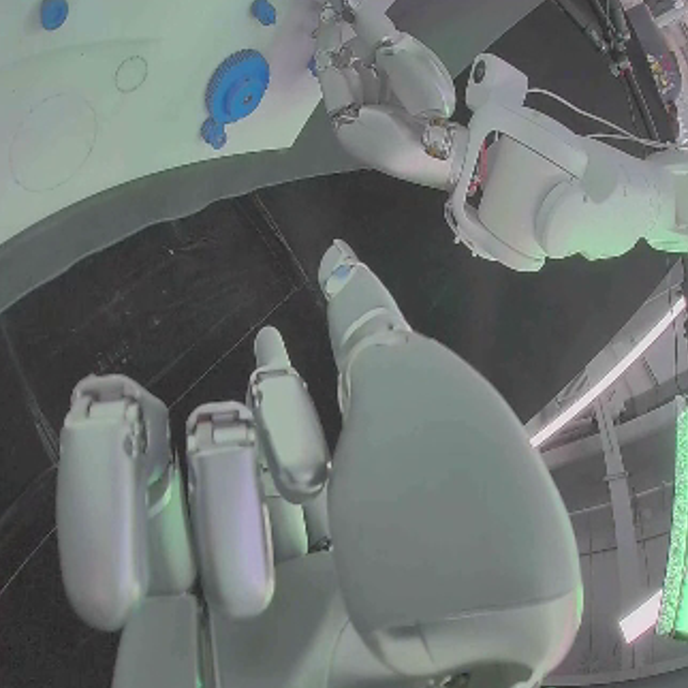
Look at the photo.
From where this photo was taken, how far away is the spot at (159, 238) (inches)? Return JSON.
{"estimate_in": 27.1}
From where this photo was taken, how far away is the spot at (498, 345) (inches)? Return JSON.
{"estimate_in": 40.5}
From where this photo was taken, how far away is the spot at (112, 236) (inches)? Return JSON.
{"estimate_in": 9.3}
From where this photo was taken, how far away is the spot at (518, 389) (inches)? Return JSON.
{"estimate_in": 42.4}
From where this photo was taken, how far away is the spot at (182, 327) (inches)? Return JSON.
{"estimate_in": 28.1}
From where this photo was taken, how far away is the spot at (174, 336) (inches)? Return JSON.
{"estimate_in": 27.4}
